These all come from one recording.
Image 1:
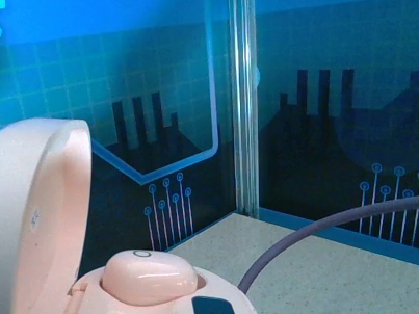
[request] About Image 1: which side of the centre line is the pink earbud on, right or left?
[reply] Left
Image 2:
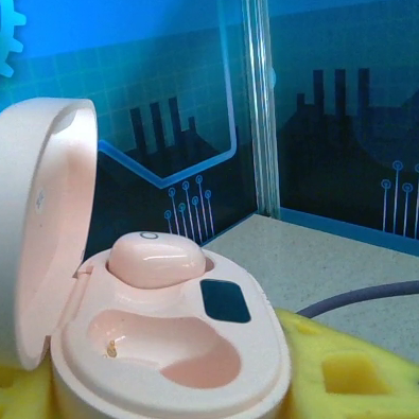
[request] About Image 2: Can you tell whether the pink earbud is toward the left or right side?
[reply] Left
